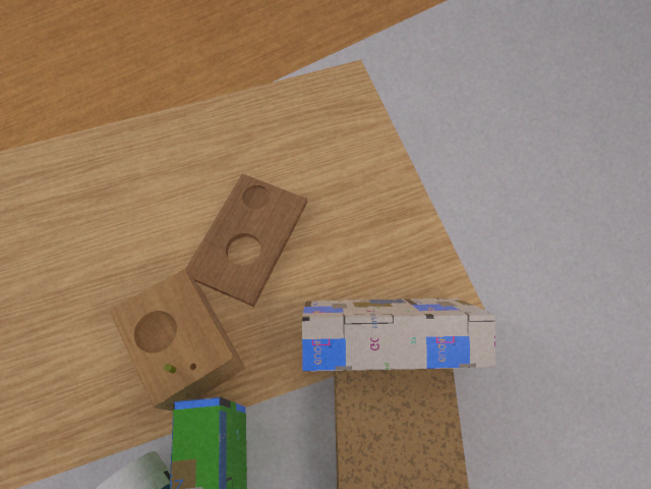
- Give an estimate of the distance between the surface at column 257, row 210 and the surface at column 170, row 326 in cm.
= 13.7
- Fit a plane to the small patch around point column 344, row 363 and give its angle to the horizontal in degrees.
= 24
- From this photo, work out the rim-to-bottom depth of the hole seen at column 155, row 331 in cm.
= 1.0
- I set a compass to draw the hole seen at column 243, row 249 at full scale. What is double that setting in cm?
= 3.2
